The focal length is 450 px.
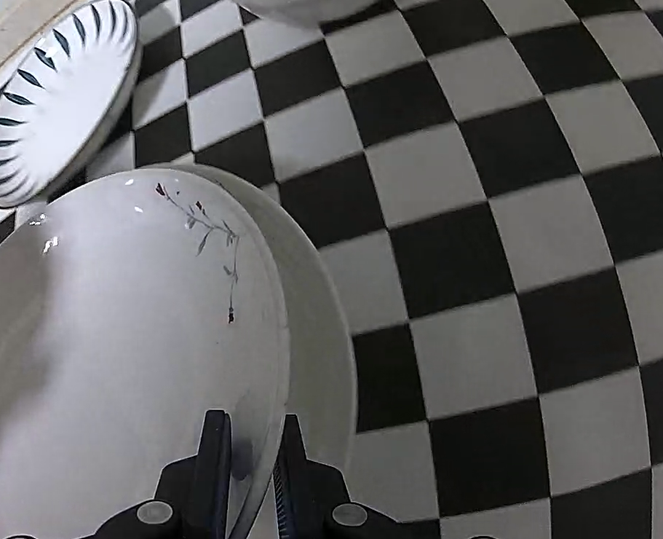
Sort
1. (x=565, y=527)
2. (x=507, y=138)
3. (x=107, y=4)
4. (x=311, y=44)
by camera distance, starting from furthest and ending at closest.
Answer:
(x=107, y=4) → (x=311, y=44) → (x=507, y=138) → (x=565, y=527)

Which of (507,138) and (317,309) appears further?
(507,138)

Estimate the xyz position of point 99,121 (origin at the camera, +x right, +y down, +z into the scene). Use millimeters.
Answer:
(-138, -95, 238)

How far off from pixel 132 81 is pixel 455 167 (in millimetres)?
202

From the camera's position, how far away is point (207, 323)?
0.482ft

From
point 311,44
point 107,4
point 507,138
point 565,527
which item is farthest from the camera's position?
point 107,4

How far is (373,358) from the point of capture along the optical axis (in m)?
0.175

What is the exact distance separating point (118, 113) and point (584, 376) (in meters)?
0.283

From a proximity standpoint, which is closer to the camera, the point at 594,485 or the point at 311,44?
the point at 594,485

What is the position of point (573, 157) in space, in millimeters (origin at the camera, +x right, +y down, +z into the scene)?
(104, -48, 167)

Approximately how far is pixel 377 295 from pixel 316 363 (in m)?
0.052

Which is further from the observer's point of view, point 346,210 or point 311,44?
point 311,44

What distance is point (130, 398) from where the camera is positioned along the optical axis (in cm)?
15.4

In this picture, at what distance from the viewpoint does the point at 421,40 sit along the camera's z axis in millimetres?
202

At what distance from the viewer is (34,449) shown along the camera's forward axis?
0.154 m

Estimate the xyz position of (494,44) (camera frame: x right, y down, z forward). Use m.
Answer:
(0.083, -0.109, 0.189)

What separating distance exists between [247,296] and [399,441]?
0.082m

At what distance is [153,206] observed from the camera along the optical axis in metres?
0.160

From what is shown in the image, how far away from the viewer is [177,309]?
0.153 metres

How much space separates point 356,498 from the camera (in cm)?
16.3

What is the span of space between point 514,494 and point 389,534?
4.08 inches

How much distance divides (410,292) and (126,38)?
0.855ft

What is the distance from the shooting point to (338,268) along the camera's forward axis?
189 millimetres
